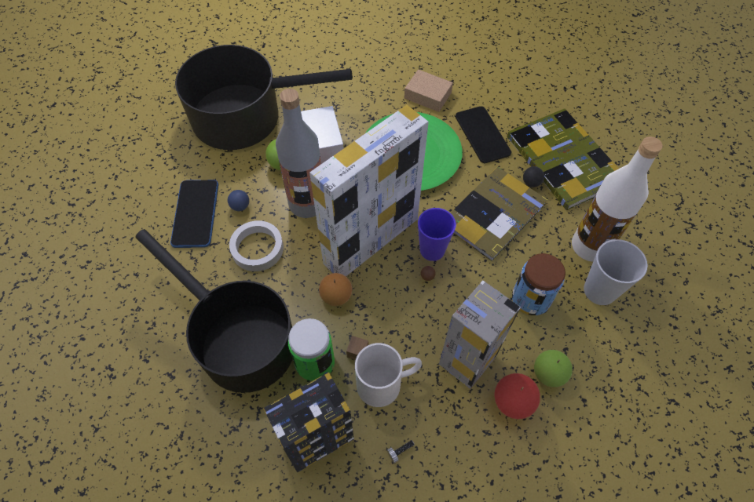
> The ball seen at (533, 176) is how far from the camera? Measure in metres. Answer in JSON.
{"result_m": 1.22}
> Would you say the pot seen at (234, 89) or the cube seen at (356, 347) is farther from the camera? Answer in JSON.
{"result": "pot"}
> Does point (600, 171) lie farther from the camera than point (236, 362)? Answer in JSON.
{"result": true}
> Check if point (585, 151) is closer to camera than point (8, 330). Answer in JSON.
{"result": false}
> Which is closest to the camera between point (160, 239) and point (205, 476)? Answer in JSON.
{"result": "point (205, 476)"}
